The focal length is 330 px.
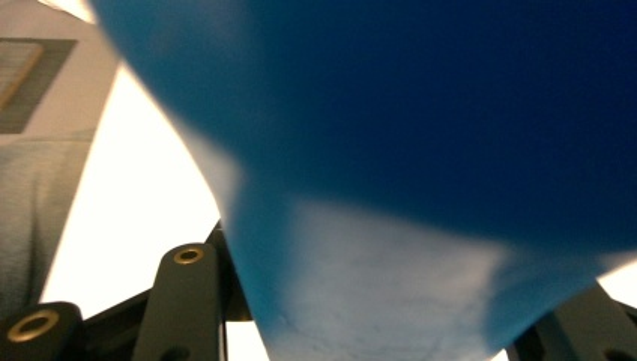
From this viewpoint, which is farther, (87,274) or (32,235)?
(32,235)

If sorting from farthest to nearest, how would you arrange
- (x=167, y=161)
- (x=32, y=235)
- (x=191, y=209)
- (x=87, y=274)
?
(x=32, y=235), (x=167, y=161), (x=191, y=209), (x=87, y=274)

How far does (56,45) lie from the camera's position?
144.4cm

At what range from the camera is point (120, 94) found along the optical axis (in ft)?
1.051

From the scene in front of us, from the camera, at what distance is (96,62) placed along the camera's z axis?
4.599 feet

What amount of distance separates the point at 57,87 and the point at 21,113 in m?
0.168

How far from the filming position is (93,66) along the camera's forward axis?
1381mm

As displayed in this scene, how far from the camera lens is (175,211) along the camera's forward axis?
0.246m

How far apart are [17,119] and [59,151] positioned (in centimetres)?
107.6

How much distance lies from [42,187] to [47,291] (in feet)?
0.792

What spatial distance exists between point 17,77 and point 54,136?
1.221 m

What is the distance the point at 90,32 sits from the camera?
1537mm

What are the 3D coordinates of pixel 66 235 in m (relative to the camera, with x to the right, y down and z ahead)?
(-0.175, 0.039, 0.226)

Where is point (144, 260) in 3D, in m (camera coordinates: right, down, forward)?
(-0.117, 0.055, 0.220)

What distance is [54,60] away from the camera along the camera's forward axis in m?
1.375

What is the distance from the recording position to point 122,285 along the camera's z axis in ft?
0.686

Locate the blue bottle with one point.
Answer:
(421, 151)
